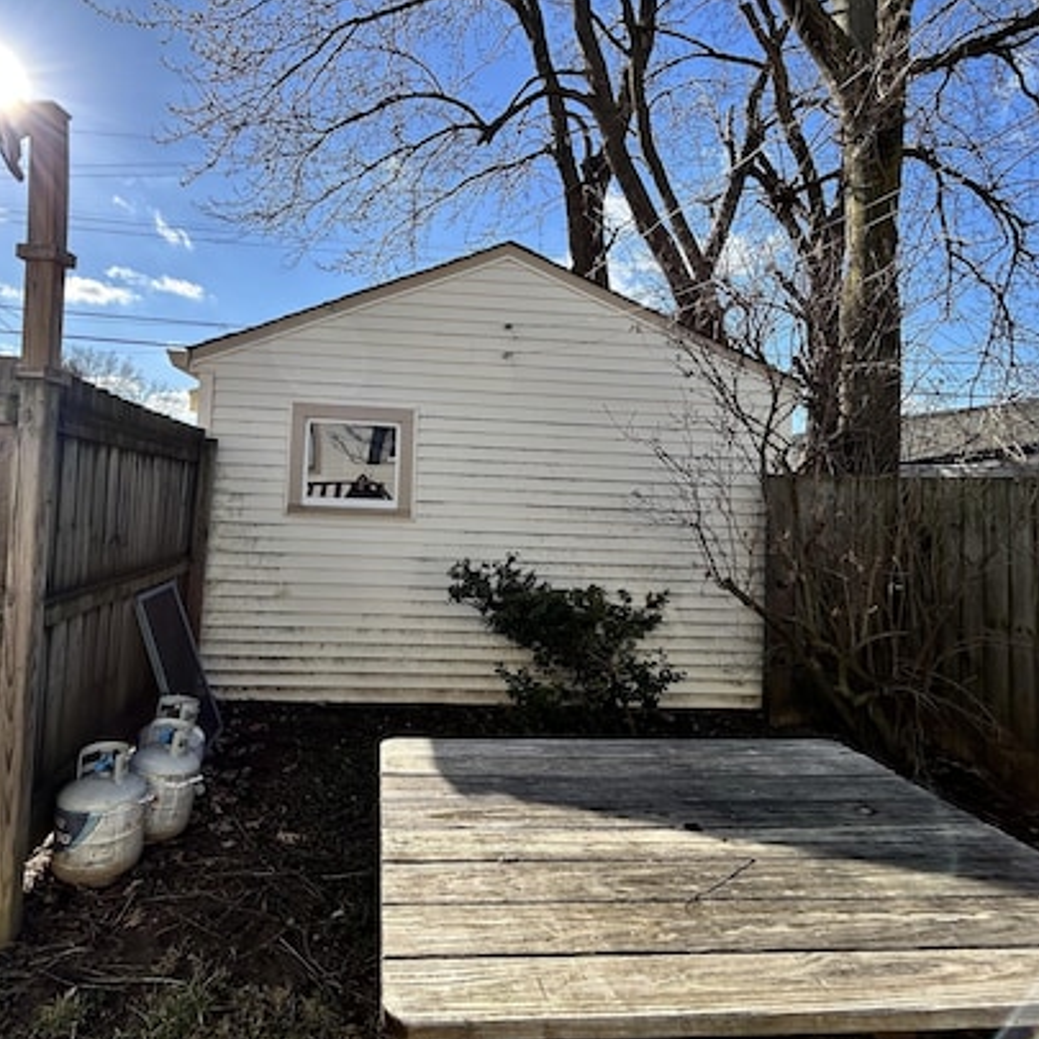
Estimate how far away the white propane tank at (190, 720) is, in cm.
347.3
